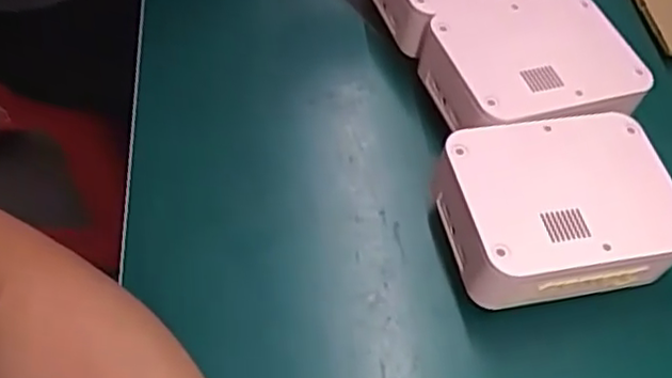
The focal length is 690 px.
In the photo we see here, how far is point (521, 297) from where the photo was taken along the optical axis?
384mm

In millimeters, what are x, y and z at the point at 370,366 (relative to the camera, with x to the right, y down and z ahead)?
(19, 99, 387)

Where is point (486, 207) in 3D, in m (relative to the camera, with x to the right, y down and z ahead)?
(0.081, 0.010, 0.373)

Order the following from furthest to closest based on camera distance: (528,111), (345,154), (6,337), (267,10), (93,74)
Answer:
1. (93,74)
2. (267,10)
3. (345,154)
4. (528,111)
5. (6,337)

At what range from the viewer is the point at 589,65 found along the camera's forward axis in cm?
44.3

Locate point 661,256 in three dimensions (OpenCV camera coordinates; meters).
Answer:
(0.178, 0.037, 0.380)

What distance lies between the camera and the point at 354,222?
0.437m

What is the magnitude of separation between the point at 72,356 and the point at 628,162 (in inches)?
12.54

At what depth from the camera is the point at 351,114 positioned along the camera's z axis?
500 mm

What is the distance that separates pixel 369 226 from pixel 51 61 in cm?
47.3

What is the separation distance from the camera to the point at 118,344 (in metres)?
0.311

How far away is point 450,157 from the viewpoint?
399 mm

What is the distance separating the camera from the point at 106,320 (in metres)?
0.320

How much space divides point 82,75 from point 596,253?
1.869 feet

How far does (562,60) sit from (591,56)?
0.019 m

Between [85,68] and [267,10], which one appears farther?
[85,68]

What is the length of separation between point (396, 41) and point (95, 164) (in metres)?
0.467

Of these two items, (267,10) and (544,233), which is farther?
(267,10)

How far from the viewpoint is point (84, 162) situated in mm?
831

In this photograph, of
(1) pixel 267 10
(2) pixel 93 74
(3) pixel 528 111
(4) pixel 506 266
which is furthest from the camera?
(2) pixel 93 74

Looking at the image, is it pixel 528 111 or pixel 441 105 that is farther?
pixel 441 105

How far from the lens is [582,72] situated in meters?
0.438

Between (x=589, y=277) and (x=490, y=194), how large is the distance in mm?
71
